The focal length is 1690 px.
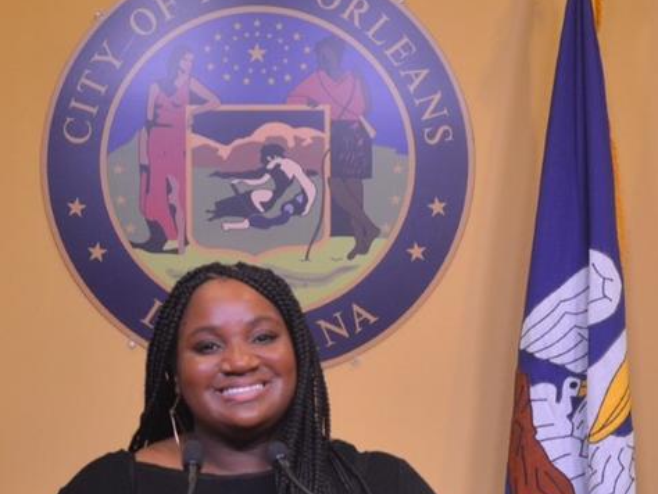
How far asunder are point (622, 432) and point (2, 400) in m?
1.29

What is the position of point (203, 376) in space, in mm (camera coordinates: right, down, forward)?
(-183, 189, 2450)

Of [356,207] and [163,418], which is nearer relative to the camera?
[163,418]

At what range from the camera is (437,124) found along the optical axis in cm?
363

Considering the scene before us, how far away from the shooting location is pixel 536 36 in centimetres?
369

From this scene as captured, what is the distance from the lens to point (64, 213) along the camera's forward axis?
11.7ft

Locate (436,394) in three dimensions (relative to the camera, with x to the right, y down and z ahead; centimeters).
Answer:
(23, 31, 356)

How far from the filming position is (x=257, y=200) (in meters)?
3.58

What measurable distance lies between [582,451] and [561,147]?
619mm

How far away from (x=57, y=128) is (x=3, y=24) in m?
0.27

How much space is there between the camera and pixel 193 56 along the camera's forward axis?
363 centimetres

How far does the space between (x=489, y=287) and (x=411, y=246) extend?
19 cm

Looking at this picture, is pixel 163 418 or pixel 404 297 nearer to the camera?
pixel 163 418

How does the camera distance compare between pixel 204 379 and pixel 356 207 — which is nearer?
pixel 204 379

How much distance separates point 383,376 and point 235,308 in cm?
111

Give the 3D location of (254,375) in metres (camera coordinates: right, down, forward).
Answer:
(-0.11, 0.19, 2.45)

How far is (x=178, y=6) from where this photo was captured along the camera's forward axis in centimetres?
365

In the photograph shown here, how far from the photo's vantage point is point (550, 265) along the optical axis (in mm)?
3428

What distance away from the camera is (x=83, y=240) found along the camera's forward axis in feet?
11.7

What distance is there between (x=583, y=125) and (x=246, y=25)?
0.75m

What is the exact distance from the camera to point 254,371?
8.02 ft
